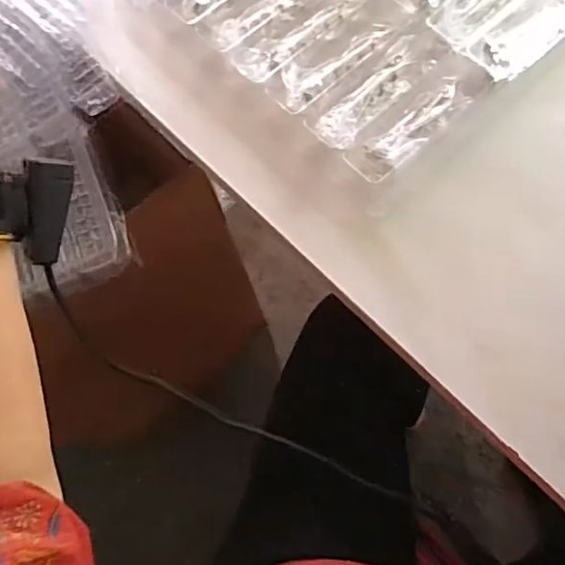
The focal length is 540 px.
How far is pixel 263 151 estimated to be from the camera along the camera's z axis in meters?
0.527

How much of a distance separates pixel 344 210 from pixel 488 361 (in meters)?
0.184

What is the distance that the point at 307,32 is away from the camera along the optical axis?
54.8cm

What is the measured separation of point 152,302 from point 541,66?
1.766 ft

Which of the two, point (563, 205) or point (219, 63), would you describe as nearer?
point (563, 205)

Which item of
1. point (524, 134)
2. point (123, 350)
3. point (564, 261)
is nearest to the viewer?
point (564, 261)

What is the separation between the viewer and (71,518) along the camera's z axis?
31.6 centimetres

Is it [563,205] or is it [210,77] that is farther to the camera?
[210,77]

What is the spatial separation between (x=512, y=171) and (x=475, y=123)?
2.42 inches

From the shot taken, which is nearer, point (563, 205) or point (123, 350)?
point (563, 205)

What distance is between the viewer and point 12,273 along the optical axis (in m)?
0.360

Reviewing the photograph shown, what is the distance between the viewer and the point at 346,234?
0.491m

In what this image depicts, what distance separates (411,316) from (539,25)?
1.051ft

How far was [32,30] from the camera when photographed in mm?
524

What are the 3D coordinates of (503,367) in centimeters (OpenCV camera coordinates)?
(18.9, 7.3, 45.4)

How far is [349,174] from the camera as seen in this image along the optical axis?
19.94 inches

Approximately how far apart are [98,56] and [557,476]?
22.63 inches

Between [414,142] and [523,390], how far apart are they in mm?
233

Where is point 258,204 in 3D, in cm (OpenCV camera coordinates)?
(-2.1, -7.3, 50.9)

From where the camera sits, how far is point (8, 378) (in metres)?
0.343

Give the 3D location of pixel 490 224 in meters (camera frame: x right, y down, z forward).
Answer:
(0.194, -0.054, 0.497)

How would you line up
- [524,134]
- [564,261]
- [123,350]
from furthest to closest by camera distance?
[123,350]
[524,134]
[564,261]

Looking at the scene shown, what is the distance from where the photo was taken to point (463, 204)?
1.656 feet
